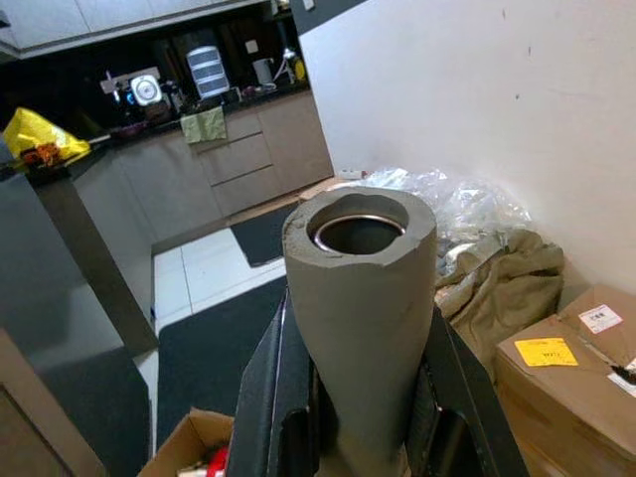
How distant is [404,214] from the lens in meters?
0.069

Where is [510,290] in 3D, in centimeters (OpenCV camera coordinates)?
(42.0, 12.0, 88.5)

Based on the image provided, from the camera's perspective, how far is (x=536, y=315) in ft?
2.971

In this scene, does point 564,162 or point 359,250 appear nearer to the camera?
point 359,250

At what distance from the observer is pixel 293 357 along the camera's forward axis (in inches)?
2.78

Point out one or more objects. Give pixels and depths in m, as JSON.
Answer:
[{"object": "hollow grey handle", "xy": [360, 287], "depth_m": 0.058}]

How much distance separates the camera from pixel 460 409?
0.064 m

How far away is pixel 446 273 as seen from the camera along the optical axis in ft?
2.982

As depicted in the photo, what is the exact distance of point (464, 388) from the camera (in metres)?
0.067

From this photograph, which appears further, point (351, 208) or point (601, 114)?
point (601, 114)

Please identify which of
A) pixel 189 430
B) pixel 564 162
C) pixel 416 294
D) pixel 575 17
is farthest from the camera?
pixel 189 430

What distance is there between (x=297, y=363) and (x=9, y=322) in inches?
36.73

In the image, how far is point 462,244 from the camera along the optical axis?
0.948m

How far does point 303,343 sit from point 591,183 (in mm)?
952

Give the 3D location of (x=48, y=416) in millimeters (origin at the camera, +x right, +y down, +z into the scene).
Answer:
(-558, 369, 817)

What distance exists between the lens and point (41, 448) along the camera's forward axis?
0.833 meters

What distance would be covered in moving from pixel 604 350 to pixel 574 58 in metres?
0.566

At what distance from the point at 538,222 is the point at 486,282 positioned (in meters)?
0.260
